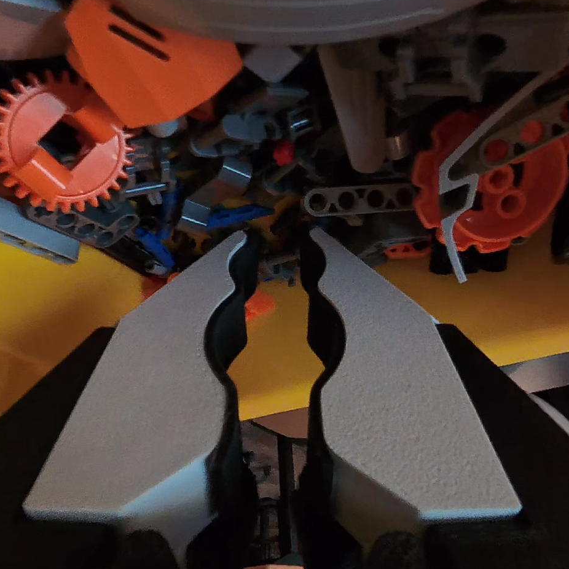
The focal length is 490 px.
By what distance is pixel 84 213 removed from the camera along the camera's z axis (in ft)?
0.431

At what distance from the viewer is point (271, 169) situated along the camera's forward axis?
130 mm

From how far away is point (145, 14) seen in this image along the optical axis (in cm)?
6.6

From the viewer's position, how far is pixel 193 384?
8.3 cm

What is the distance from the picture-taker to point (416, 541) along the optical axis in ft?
0.200

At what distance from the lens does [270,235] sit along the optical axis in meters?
0.156

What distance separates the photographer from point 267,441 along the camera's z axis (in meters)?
2.810

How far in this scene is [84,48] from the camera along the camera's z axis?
75mm

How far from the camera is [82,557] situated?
0.060 m
